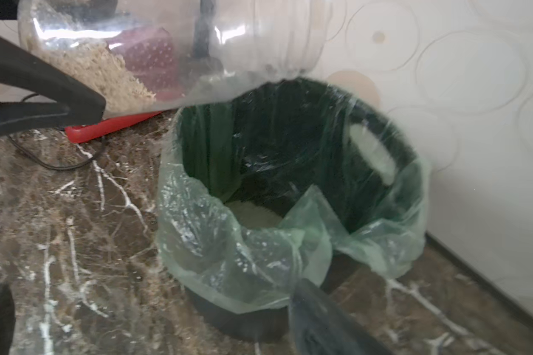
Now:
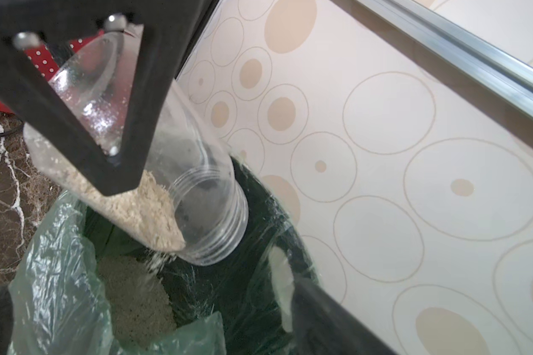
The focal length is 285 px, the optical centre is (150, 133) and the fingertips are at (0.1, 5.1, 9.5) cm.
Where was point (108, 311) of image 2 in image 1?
[230, 212]
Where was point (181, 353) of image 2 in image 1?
[295, 221]
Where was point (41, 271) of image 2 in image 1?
[173, 211]
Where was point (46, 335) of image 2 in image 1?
[196, 245]
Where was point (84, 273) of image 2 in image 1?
[202, 196]
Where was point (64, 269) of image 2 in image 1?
[187, 202]
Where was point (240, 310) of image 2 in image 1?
[345, 192]
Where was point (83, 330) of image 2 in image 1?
[217, 230]
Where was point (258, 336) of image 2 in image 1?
[368, 202]
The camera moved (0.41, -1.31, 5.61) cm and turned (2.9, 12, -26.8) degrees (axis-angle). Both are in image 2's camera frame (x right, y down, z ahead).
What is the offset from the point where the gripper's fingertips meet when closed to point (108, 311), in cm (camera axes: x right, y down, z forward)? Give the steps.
Match in image 1: (230, 212)
Lens distortion: small
Without the rotation = (230, 212) rotated by (-2.9, -12, 26.8) degrees = (124, 239)
Disparity in y = 239 - 311 = -72 px
Pixels from centre = 239 - 133 = 106 px
Depth = (focal length · move down - pixels from centre · move ahead) / disparity = (285 · (-1.31) - 106 · 5.61) / (-72) = (-373.35 - 594.66) / (-72) = -968.01 / (-72) = 13.4 cm
Right of the camera ≈ -2.0 cm
Down from the camera ≈ 7.8 cm
From the fingertips = (right, down, depth) - fingertips = (-2.0, 7.8, 13.4) - (0.1, 5.1, 9.5) = (-2.1, 2.7, 3.9) cm
Would closing now pinch that exact spot? no
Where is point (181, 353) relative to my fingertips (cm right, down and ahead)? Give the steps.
Match in image 1: (295, 221)
Lens distortion: small, but non-square pixels can throw off triangulation
Depth by eye ≈ 15.2 cm
Right of the camera ≈ 1.6 cm
Down from the camera ≈ 10.9 cm
From the fingertips = (right, down, depth) - fingertips = (1.6, 10.9, 15.2) - (0.1, 5.1, 9.5) = (1.5, 5.8, 5.7) cm
Would closing now pinch that exact spot? no
